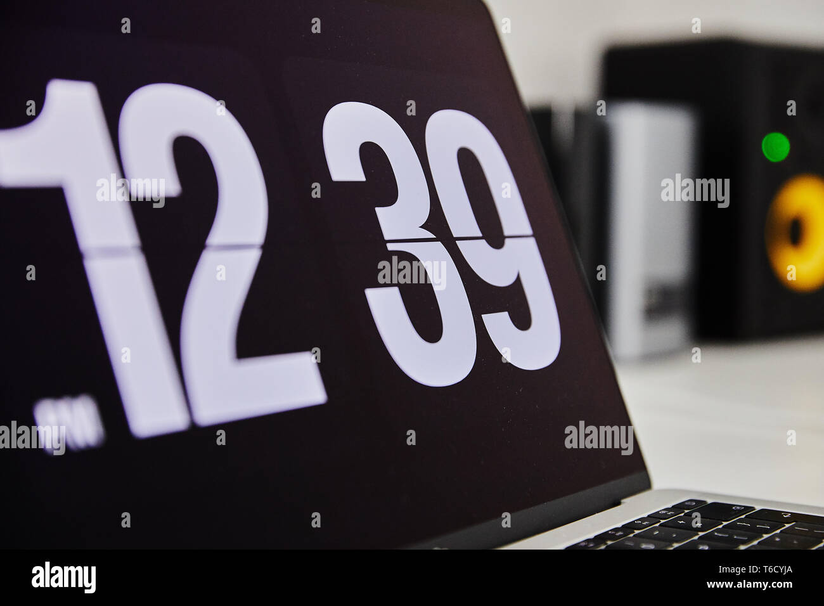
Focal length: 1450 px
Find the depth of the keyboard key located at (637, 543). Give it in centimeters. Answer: 37 cm
